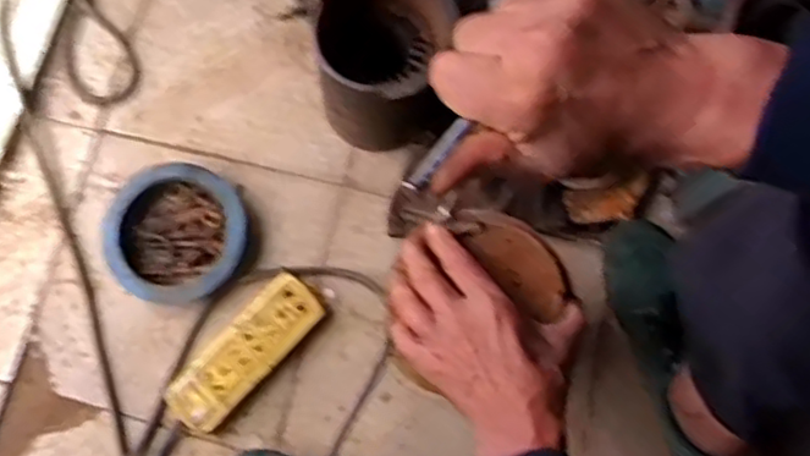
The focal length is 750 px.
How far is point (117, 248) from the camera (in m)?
0.852
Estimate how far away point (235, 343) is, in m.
0.787
